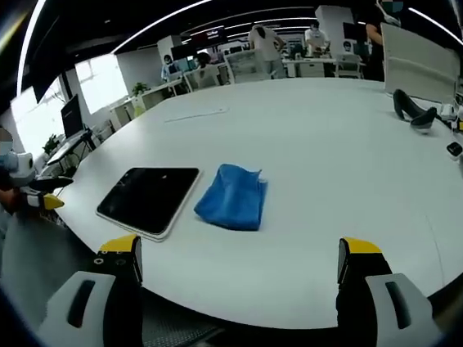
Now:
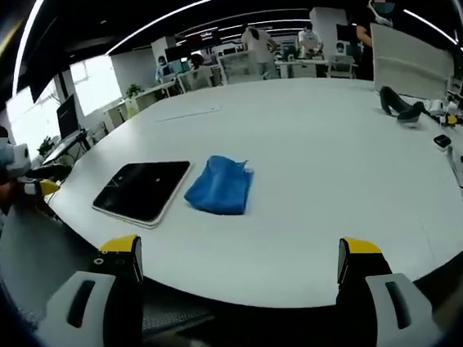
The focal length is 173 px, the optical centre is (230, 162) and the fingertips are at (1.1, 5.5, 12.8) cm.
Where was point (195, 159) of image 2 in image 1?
[204, 166]
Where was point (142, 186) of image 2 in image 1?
[150, 193]
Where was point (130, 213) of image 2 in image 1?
[137, 223]
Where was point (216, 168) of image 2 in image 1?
[228, 178]
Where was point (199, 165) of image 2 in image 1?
[209, 173]
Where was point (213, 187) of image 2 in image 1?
[225, 199]
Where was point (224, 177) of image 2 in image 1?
[237, 188]
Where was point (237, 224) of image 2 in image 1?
[250, 241]
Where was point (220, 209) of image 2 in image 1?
[233, 223]
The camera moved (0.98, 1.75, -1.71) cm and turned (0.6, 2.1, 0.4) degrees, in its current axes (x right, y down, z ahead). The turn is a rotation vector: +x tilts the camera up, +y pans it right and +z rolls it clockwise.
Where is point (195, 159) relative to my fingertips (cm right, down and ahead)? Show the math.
Match in image 1: (204, 166)
Lens distortion: small
Corrected for the turn = (204, 166) rotated by (-0.6, -2.1, -0.4) degrees = (198, 168)
Disparity in y = 168 − 159 = 9 px, too small to triangulate
Depth by eye ≈ 36.6 cm
Right of the camera ≈ -7.7 cm
Down from the camera ≈ -0.8 cm
Offset = (right, down, depth) − fingertips = (-7.7, -0.8, 36.6) − (1.1, 5.5, 12.8) = (-8.8, -6.3, 23.8) cm
Would closing now pinch that exact spot? no
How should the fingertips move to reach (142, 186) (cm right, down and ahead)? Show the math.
Match in image 1: (150, 193)
Lens distortion: too large to triangulate
Depth by eye ≈ 31.6 cm
Right of the camera ≈ -17.9 cm
Down from the camera ≈ 4.8 cm
Offset = (right, down, depth) − fingertips = (-17.9, 4.8, 31.6) − (1.1, 5.5, 12.8) = (-19.0, -0.7, 18.8) cm
Would closing now pinch that exact spot? no
